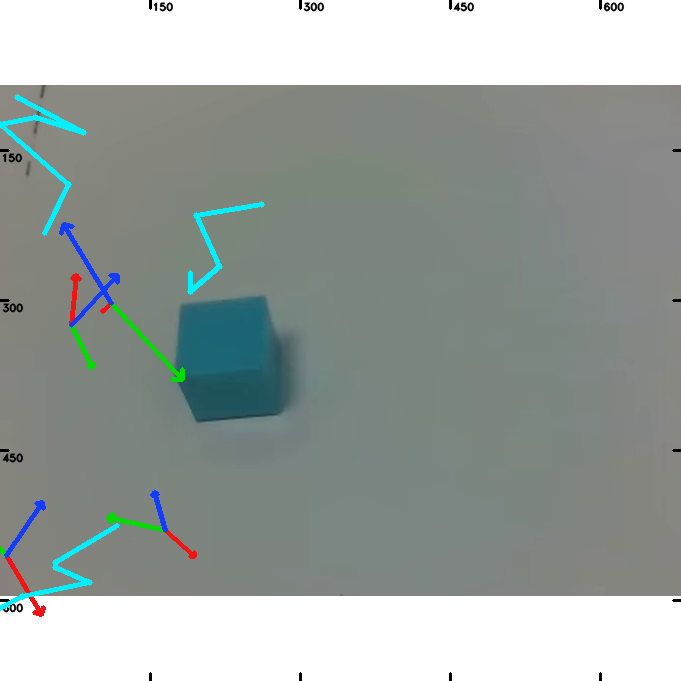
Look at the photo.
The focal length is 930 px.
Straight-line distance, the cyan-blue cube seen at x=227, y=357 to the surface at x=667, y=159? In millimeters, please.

263 mm.

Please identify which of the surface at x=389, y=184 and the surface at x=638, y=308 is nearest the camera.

The surface at x=638, y=308.

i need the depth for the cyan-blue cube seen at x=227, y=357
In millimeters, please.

403 mm.

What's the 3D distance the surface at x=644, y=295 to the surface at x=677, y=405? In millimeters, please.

63 mm.

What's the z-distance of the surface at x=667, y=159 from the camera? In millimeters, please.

502 mm.

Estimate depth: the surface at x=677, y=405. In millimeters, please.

408 mm.

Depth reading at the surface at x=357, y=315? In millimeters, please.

459 mm.

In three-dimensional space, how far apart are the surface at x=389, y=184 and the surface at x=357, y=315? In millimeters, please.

94 mm.

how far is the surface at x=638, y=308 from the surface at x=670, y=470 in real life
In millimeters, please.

87 mm.

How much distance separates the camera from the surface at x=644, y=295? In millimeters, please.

447 mm.

